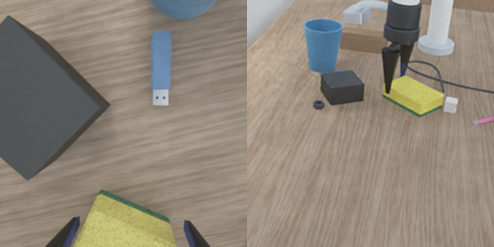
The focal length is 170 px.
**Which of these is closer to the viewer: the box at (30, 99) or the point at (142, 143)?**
The box at (30, 99) sits closer.

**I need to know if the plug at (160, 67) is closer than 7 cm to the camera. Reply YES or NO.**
NO

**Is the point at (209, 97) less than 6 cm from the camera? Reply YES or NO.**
NO

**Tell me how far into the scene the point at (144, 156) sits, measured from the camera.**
Its depth is about 13.7 cm.

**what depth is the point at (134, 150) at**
Close to 13.7 cm.

